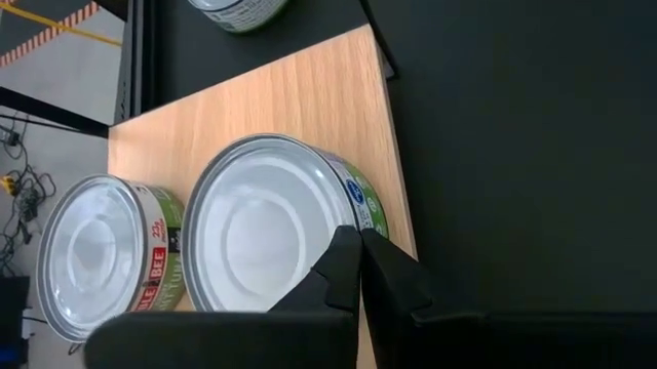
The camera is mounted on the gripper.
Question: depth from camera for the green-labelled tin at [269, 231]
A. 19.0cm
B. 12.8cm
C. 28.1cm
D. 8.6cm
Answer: B

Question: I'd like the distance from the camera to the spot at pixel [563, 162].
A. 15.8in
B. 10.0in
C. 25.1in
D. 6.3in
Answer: D

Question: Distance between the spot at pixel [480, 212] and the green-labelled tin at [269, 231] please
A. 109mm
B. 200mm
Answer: A

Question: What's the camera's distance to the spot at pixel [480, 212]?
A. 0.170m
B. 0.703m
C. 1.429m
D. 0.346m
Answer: A

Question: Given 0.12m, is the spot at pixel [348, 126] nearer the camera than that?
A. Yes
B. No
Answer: B

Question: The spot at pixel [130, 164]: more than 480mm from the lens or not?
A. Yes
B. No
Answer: B

